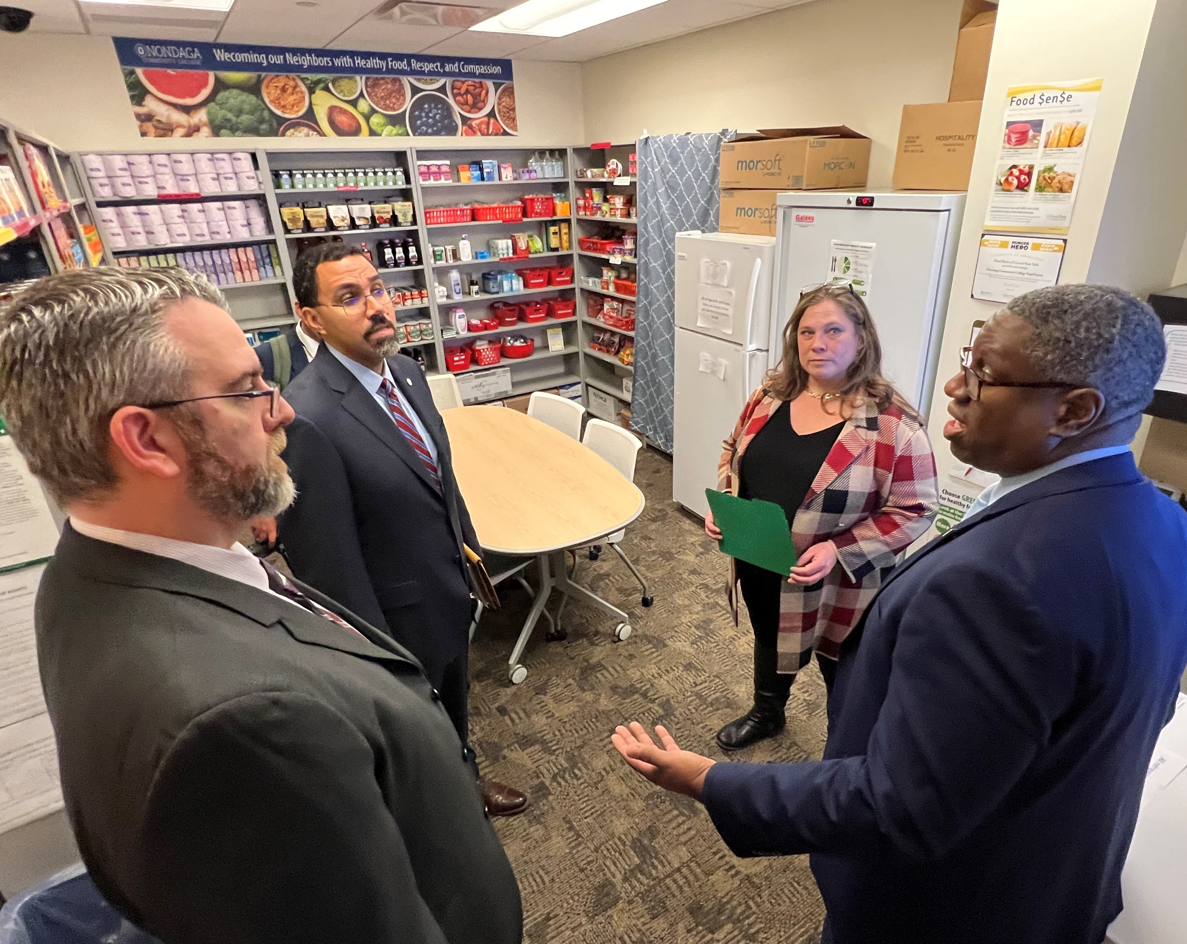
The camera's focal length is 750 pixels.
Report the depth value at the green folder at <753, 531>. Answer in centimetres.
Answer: 184.9 cm.
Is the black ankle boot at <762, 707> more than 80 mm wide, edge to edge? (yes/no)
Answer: Yes.
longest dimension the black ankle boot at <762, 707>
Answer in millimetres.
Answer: 324 mm.
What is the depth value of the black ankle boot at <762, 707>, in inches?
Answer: 92.8 in.
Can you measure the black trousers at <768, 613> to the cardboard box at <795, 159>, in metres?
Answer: 1.833 m.
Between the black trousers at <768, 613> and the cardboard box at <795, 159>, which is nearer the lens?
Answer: The black trousers.
